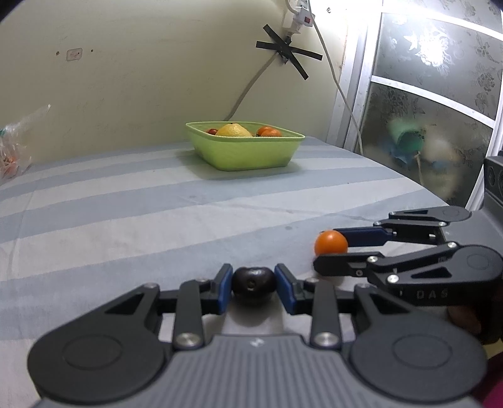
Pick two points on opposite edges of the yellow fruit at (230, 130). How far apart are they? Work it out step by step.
Physical span: about 4.7 cm
Edge pixels: (217, 130), (247, 130)
Span in pixels = 247 - 217 = 30 px
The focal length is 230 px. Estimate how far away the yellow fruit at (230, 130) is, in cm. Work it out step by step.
Depth = focal length * physical span / span in pixels = 230 * 4.7 / 30 = 36.0 cm
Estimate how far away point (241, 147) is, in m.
0.322
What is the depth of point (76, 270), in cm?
14.4
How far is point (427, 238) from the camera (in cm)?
16.7
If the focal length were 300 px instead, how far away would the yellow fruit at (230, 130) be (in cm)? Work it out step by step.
Depth = focal length * physical span / span in pixels = 300 * 4.7 / 30 = 47.0 cm
